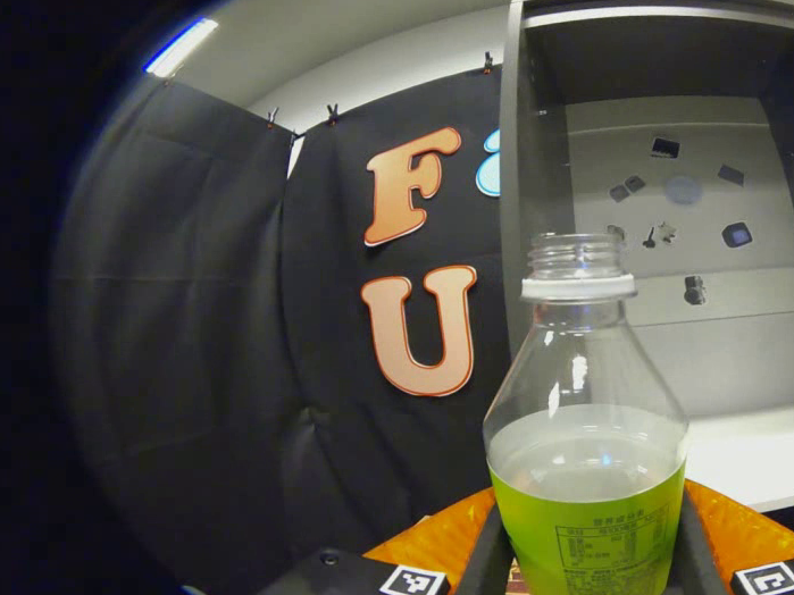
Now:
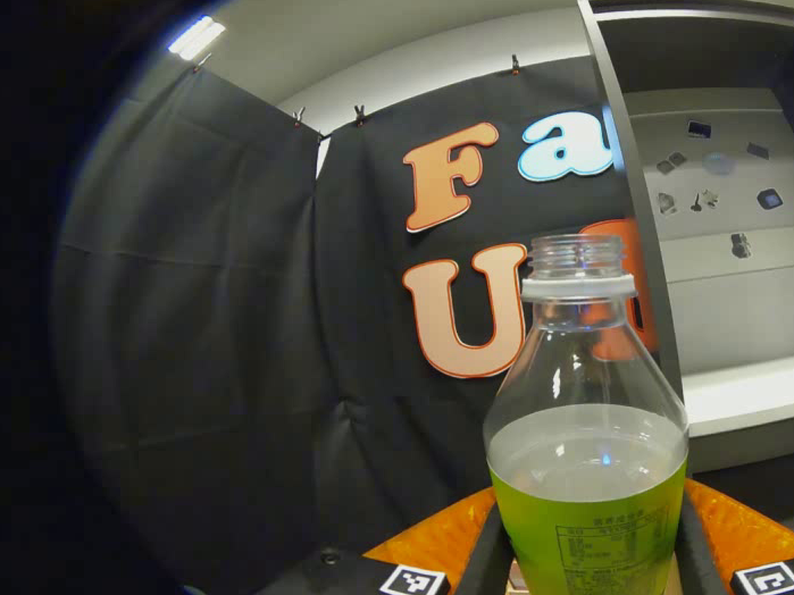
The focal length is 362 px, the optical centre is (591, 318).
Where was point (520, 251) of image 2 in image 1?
[470, 273]
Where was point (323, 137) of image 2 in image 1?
[296, 137]
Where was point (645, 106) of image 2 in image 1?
[612, 117]
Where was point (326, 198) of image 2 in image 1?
[295, 202]
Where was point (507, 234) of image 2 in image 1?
[458, 254]
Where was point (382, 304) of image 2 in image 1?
[343, 315]
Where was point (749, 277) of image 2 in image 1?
[700, 327]
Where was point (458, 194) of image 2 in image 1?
[415, 207]
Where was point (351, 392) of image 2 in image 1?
[315, 398]
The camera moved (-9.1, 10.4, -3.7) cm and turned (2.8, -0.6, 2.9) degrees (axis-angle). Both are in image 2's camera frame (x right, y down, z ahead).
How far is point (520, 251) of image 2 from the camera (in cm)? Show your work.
In image 1: (470, 273)
Lens distortion: too large to triangulate
Depth by eye ≈ 75.2 cm
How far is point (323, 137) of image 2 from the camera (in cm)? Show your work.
In image 1: (296, 137)
Lens distortion: too large to triangulate
Depth by eye ≈ 84.4 cm
